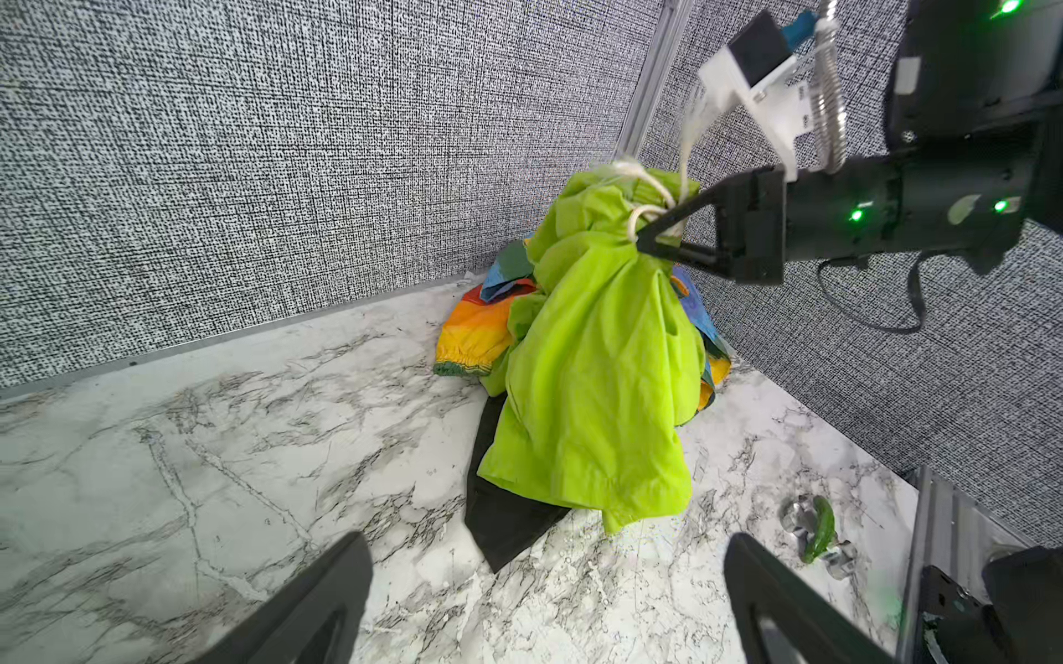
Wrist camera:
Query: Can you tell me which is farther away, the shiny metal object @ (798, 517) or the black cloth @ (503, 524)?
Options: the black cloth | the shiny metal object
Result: the shiny metal object
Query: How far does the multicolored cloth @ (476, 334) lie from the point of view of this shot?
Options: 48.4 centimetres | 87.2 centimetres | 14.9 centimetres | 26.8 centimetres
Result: 48.4 centimetres
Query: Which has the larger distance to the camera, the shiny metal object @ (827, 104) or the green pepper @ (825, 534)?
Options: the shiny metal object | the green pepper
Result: the green pepper
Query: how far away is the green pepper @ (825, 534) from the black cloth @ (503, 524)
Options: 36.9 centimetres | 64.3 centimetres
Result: 36.9 centimetres
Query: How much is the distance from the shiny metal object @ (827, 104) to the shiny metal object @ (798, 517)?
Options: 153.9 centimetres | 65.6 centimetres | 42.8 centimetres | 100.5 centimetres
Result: 42.8 centimetres
